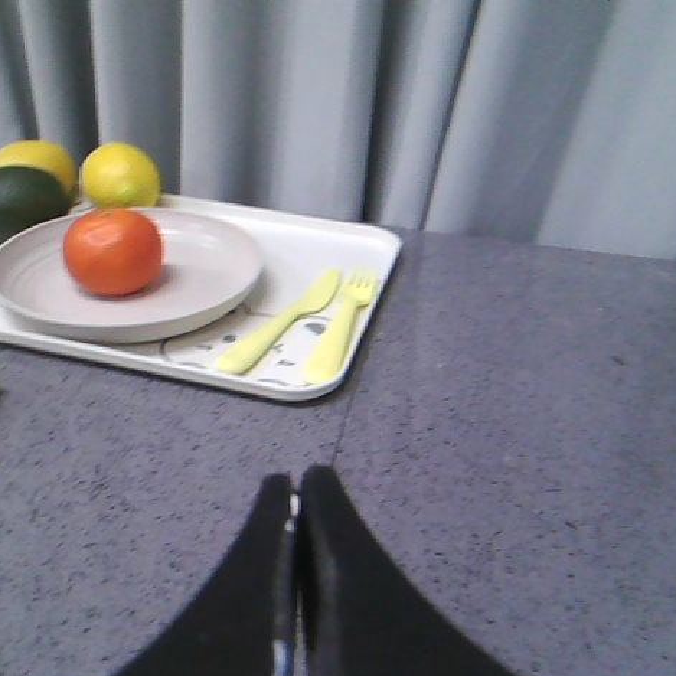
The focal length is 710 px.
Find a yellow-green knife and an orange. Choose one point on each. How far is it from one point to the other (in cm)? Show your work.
Yellow-green knife: at (248, 349), depth ≈ 46.4 cm
Orange: at (114, 245), depth ≈ 49.4 cm
Difference in the image plane ≈ 11.9 cm
Depth difference = 49.4 − 46.4 = 3.0 cm
Total distance = √(difference in the image plane² + depth difference²) = √(11.9² + 3.0²) = 12.3 cm
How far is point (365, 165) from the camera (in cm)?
67.7
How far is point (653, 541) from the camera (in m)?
0.35
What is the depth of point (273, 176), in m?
0.71
